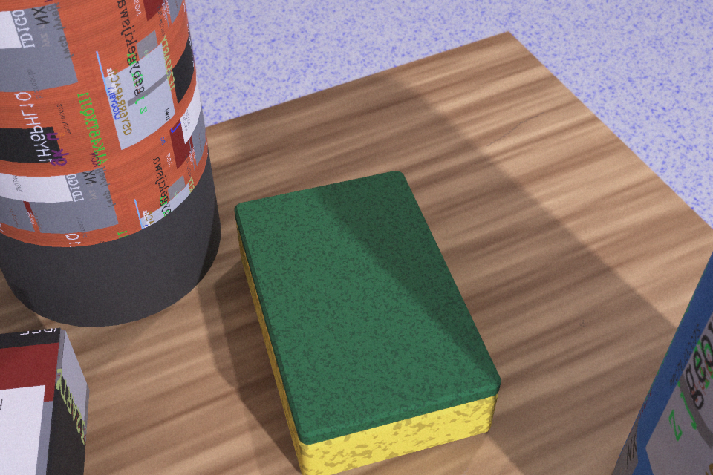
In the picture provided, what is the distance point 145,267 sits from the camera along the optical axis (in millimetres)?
282

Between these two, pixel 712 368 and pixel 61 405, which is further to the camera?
pixel 61 405

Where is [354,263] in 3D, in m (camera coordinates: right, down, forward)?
(-0.001, 0.008, 0.279)

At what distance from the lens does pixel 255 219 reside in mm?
291

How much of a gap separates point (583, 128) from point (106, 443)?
216mm

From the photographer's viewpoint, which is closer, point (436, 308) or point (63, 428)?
point (63, 428)

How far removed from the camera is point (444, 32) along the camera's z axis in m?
1.986

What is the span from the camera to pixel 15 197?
0.252m

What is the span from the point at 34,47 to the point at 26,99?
0.016 metres

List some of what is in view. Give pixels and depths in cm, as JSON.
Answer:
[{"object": "sponge", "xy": [363, 323], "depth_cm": 26.4}]

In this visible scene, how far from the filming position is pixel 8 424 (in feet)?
0.771

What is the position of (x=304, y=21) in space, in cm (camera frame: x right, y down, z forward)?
(-11.4, -47.8, 201.0)

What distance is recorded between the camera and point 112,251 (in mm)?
271

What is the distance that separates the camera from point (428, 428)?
0.256m

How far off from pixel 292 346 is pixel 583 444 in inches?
3.59

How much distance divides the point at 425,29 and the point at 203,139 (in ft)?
5.818

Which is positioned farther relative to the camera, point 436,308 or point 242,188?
point 242,188

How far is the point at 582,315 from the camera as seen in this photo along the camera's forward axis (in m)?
0.300
